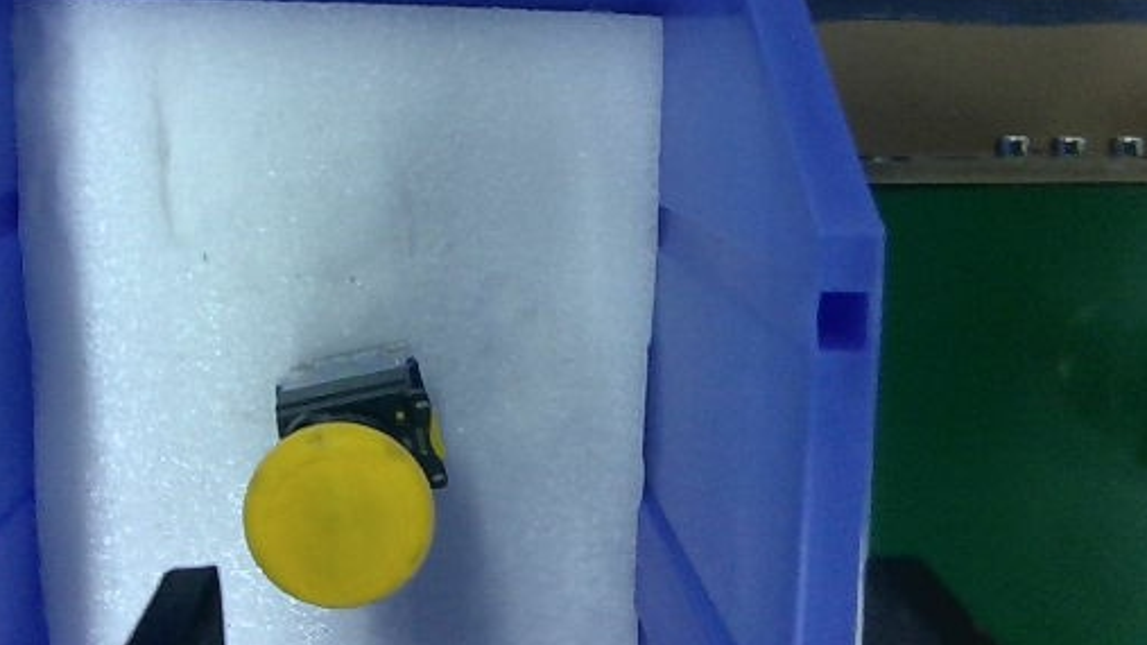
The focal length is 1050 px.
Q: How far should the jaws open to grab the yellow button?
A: About 3.8 centimeters
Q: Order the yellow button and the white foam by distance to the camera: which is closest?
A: The yellow button
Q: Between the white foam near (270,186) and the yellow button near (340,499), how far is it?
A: About 9.8 centimeters
